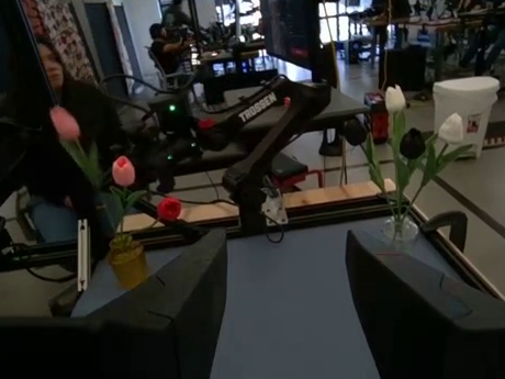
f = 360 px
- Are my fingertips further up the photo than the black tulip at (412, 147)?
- No.
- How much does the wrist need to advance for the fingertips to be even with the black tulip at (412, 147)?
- Close to 377 millimetres.
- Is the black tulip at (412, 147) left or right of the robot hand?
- Hmm, right.
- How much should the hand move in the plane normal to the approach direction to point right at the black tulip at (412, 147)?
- Go 203 millimetres right and 70 millimetres down.
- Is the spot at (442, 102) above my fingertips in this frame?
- Yes.
